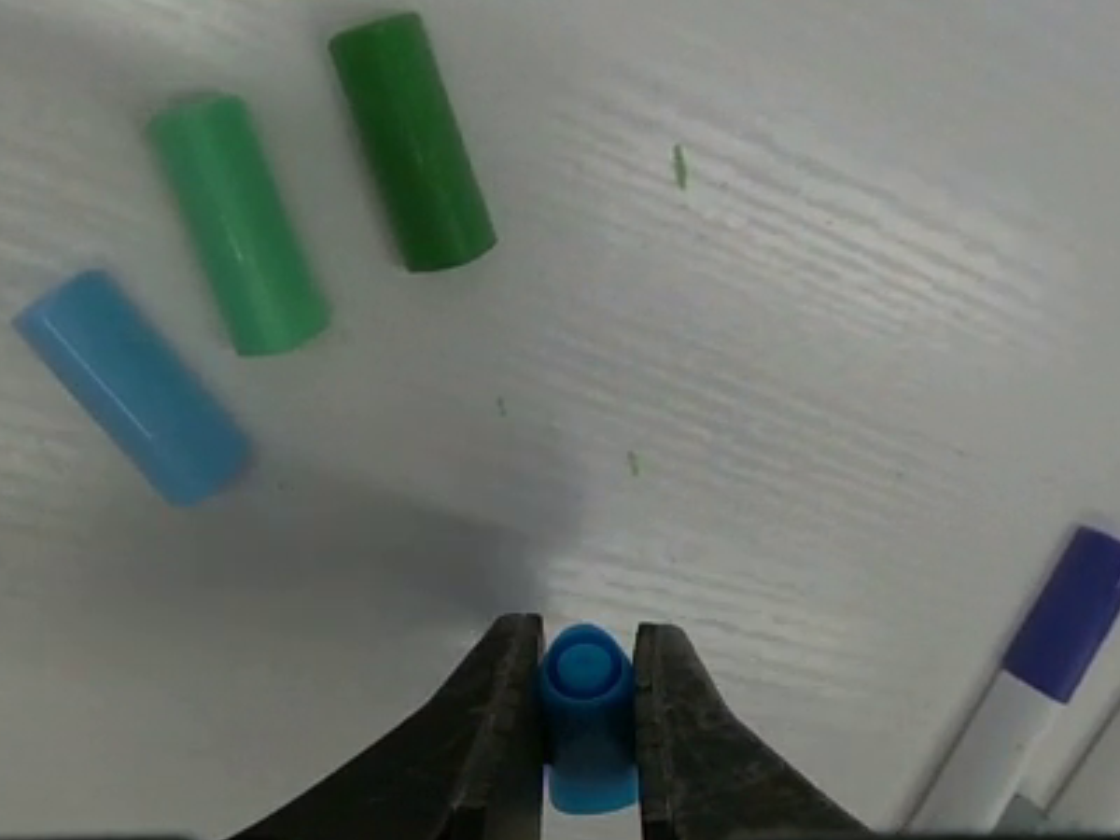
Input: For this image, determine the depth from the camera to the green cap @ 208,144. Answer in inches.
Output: Around 5.0 inches.
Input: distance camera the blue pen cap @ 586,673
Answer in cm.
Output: I'd say 13.2 centimetres.
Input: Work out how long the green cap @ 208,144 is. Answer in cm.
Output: Best guess, 3.1 centimetres.
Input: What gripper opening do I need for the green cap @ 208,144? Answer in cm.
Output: Around 1.1 centimetres, I'd say.
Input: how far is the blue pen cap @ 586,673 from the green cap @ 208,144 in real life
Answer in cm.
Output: Straight line: 7.7 centimetres.
